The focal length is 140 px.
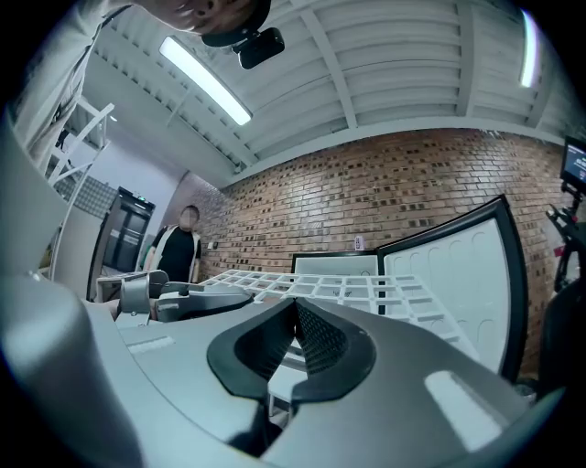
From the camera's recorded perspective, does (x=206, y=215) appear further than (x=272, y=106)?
Yes

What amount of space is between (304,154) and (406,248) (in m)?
1.528

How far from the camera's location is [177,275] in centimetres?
108.9

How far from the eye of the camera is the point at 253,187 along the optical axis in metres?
1.732

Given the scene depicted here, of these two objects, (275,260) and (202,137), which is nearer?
(275,260)

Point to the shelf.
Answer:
(330, 284)

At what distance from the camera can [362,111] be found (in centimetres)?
124.4

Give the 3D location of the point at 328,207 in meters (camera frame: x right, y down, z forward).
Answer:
(0.272, -0.202, 1.095)

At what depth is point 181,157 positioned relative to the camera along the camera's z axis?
5.412ft

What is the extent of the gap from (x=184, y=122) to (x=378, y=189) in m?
2.706

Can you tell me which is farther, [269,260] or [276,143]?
[276,143]

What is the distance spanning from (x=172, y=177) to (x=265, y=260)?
16.669 feet

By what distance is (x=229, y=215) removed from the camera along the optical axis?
1.775 m

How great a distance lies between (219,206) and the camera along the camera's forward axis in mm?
2045

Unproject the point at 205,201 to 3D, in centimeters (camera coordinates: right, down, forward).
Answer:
(-179.6, -60.9, 246.0)

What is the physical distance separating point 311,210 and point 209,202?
2140mm

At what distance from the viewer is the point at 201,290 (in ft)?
0.432

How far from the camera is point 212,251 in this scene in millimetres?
1673
